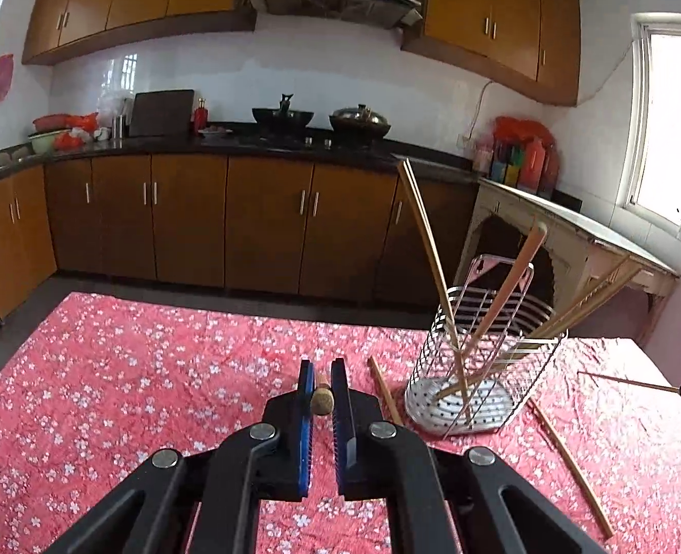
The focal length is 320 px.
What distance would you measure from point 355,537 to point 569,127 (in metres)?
2.261

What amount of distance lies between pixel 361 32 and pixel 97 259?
1958 millimetres

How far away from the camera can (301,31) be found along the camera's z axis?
55.50 inches

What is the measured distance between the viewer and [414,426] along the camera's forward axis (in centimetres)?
28.6

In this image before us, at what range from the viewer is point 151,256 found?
1373mm

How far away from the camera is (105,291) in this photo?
1.332m

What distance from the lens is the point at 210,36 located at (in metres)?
1.354

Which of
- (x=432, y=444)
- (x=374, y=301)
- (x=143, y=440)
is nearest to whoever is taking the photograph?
(x=143, y=440)

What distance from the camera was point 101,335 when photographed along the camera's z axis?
0.982 ft

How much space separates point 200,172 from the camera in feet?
4.005

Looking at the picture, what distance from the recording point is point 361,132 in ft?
4.645

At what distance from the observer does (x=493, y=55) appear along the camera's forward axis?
1226 mm

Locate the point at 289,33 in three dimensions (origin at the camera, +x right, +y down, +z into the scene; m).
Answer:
(-0.266, -1.406, 1.412)

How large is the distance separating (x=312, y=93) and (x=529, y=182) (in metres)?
1.351

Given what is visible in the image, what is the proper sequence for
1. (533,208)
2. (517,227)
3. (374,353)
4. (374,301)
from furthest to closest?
(374,301), (517,227), (533,208), (374,353)

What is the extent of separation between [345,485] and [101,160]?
1.653m

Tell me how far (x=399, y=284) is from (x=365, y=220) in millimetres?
387

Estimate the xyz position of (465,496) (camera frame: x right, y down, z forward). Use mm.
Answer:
(31, 53, 59)

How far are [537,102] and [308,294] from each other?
2.052 metres

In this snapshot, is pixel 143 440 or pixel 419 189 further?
pixel 419 189

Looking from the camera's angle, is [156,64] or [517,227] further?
[156,64]

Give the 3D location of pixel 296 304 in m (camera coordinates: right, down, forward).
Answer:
(-0.223, 0.136, 1.580)

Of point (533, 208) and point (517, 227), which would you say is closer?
point (533, 208)
